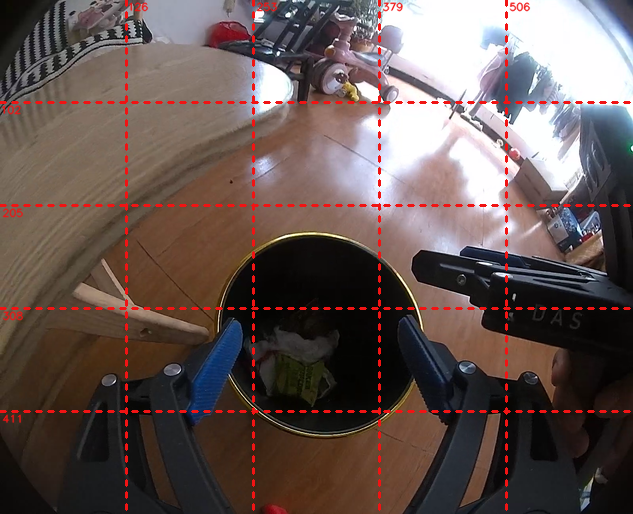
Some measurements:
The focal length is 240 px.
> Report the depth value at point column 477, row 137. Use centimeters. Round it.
186
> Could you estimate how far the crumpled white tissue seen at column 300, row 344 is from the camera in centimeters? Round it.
42
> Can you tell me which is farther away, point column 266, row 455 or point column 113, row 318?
point column 266, row 455
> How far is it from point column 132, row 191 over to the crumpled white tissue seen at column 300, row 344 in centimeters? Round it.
40
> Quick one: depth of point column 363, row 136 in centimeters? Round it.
103
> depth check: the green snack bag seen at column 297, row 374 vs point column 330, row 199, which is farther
point column 330, row 199
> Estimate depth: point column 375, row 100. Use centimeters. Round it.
141
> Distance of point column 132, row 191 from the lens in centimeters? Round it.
7
